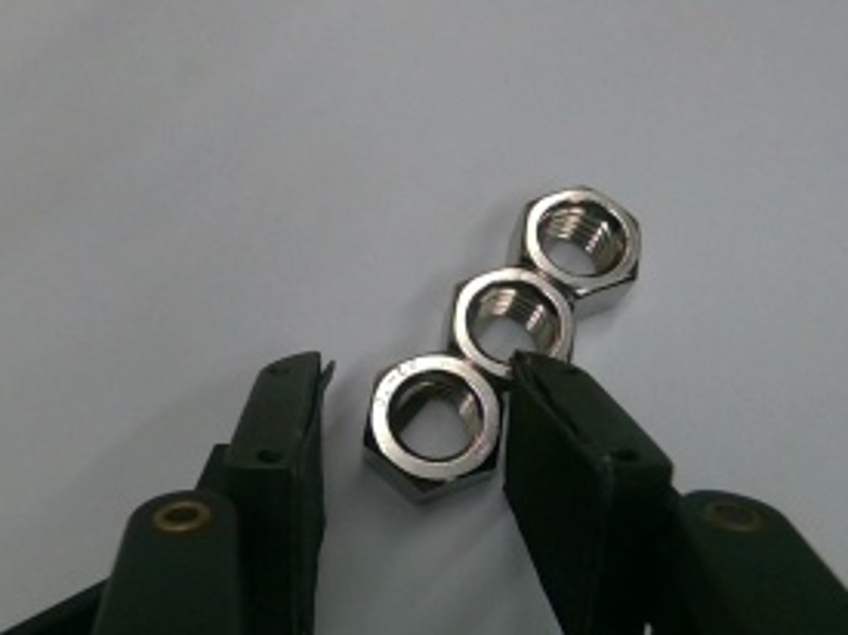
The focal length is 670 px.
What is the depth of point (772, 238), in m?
0.132
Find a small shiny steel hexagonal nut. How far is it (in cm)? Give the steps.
Location: (427, 377)
Opposite edges: (365, 430), (498, 430)
Apparent size = 498 - 365 = 133 px
Actual size ≈ 1.9 cm
Depth = focal length * actual size / apparent size = 670 * 1.9 / 133 = 9.6 cm
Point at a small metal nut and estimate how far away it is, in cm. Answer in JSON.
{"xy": [510, 294], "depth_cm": 11.9}
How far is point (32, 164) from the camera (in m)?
0.135
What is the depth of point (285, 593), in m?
0.074
